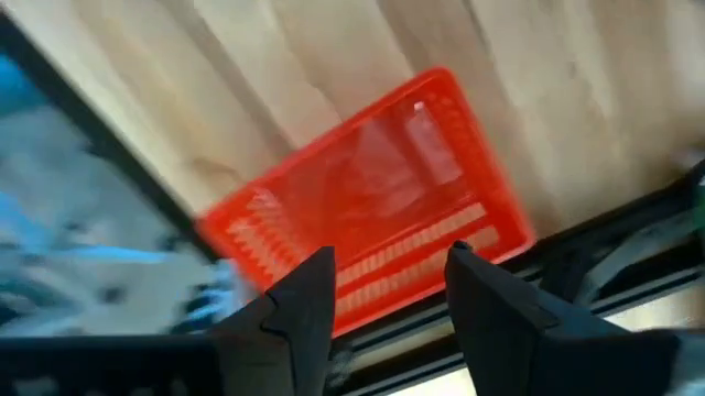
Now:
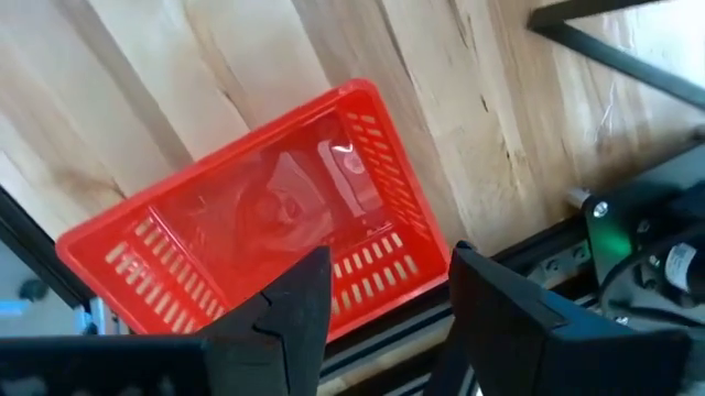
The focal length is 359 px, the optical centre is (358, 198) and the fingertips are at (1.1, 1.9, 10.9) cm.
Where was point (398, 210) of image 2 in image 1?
[477, 184]
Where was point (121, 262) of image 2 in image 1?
[241, 233]
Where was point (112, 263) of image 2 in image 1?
[235, 234]
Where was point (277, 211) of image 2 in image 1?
[364, 187]
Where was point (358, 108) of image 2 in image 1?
[436, 93]
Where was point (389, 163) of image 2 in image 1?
[467, 141]
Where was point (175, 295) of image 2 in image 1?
[280, 258]
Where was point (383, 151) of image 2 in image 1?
[461, 130]
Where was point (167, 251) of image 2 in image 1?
[275, 223]
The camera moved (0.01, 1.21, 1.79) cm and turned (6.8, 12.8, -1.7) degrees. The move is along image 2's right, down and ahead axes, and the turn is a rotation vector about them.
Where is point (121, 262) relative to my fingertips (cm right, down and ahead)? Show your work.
In image 1: (241, 233)
Lens distortion: small, but the shift is too small to rely on once the turn is undone
Estimated depth: about 17.3 cm
Right of the camera: about -11.6 cm
Down from the camera: about 3.1 cm
Offset = (right, down, depth) - fingertips = (-11.6, 3.1, 17.3) - (1.1, 1.9, 10.9) = (-12.7, 1.2, 6.4) cm
Between the fingers? no
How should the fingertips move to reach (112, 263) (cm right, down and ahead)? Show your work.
In image 1: (235, 234)
Lens distortion: small, but the shift is too small to rely on once the turn is undone
Estimated depth: about 16.7 cm
Right of the camera: about -11.6 cm
Down from the camera: about 3.1 cm
Offset = (right, down, depth) - fingertips = (-11.6, 3.1, 16.7) - (1.1, 1.9, 10.9) = (-12.7, 1.2, 5.8) cm
Between the fingers? no
